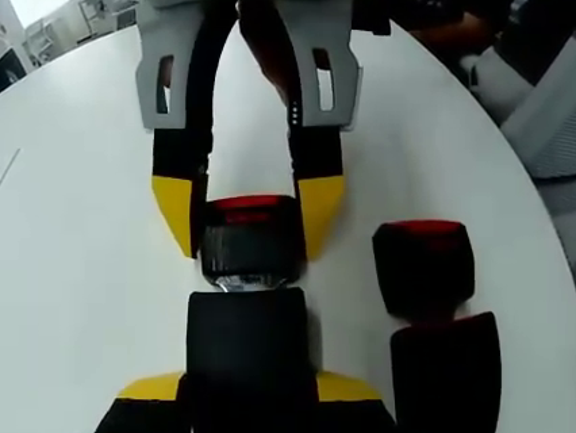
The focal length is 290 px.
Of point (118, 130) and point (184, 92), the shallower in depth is point (184, 92).
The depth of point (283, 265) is 5.2 inches.
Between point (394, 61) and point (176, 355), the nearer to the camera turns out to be point (176, 355).
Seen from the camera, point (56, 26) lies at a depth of 85.4 inches.
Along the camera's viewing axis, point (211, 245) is 5.3 inches out.
